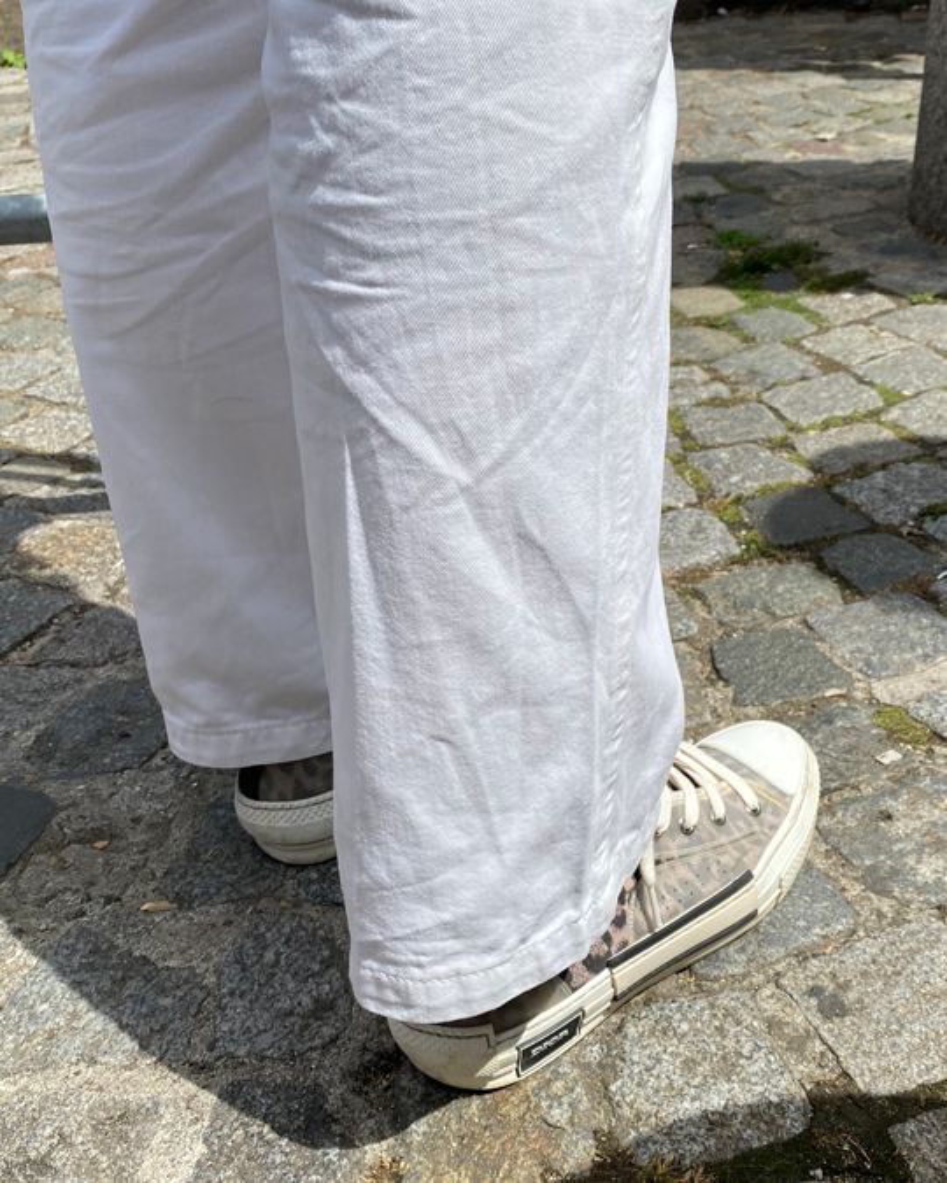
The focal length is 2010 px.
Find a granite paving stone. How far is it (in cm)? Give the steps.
Pixel: (702, 1082)
Opposite edges: (609, 1057), (809, 1106)
Size in pixels = √((809 - 609)² + (1106 - 1057)²) = 206 px
Real size ≈ 10.2 cm
Depth = focal length × real size / size in pixels = 2010 × 10.2 / 206 = 99.5 cm
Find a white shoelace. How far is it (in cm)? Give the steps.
Pixel: (688, 793)
Opposite edges: (642, 905), (714, 759)
Size in pixels = √((714 - 642)² + (905 - 759)²) = 163 px
Real size ≈ 8.8 cm
Depth = focal length × real size / size in pixels = 2010 × 8.8 / 163 = 108.5 cm
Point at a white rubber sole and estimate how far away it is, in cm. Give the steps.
Pixel: (619, 978)
Opposite edges: (441, 1080), (812, 831)
Size in pixels = √((812 - 441)² + (1080 - 831)²) = 447 px
Real size ≈ 22.8 cm
Depth = focal length × real size / size in pixels = 2010 × 22.8 / 447 = 102.5 cm
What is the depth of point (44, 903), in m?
1.157
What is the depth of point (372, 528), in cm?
82.6
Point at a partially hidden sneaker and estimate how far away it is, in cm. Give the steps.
Pixel: (658, 903)
Opposite edges: (455, 1085), (812, 756)
Size in pixels = √((812 - 455)² + (1085 - 756)²) = 485 px
Real size ≈ 25.7 cm
Depth = focal length × real size / size in pixels = 2010 × 25.7 / 485 = 106.5 cm
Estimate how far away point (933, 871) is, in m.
1.117
